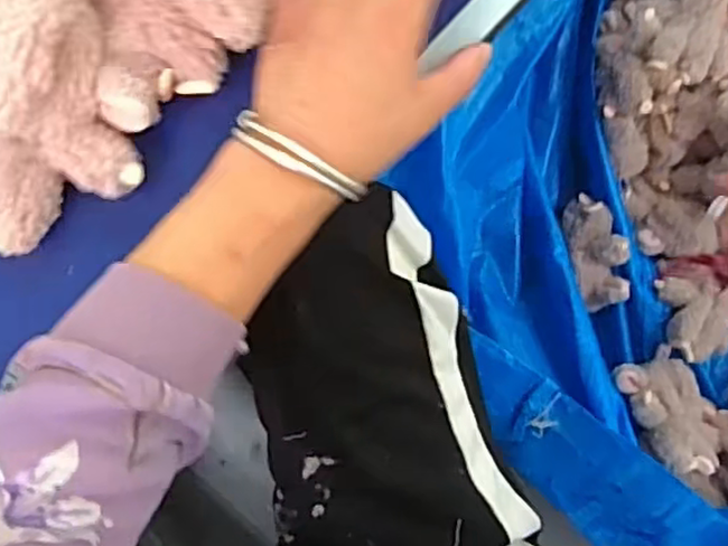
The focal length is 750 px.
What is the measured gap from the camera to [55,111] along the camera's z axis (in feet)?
1.220

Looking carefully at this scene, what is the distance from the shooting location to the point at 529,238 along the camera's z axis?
860 mm

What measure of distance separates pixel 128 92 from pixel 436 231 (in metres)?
0.443

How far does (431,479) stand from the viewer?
1.533 feet

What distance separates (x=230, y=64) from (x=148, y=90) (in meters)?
0.048

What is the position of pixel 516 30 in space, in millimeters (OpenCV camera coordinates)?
(164, -260, 799)

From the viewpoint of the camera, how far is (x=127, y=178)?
1.273 ft

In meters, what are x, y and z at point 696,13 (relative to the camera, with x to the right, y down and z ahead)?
(0.348, -0.271, 0.780)

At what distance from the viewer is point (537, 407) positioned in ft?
2.074

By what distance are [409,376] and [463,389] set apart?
2.20 inches

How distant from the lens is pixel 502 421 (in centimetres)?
64.7

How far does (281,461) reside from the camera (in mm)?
534

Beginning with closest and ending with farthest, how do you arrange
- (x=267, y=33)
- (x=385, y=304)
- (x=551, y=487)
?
(x=267, y=33) < (x=385, y=304) < (x=551, y=487)

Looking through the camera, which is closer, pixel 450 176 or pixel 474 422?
pixel 474 422

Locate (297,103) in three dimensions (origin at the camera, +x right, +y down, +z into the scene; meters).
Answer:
(-0.031, -0.080, 0.350)

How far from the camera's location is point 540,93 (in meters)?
0.870

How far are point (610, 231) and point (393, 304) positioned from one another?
45.6 centimetres

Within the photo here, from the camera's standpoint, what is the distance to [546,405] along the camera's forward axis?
2.068ft

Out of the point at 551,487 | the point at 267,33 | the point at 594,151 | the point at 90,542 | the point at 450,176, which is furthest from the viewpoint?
the point at 594,151

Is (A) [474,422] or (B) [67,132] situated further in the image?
(A) [474,422]

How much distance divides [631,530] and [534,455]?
11.6 centimetres

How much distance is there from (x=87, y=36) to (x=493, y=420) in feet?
1.467

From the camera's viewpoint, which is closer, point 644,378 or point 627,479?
point 627,479
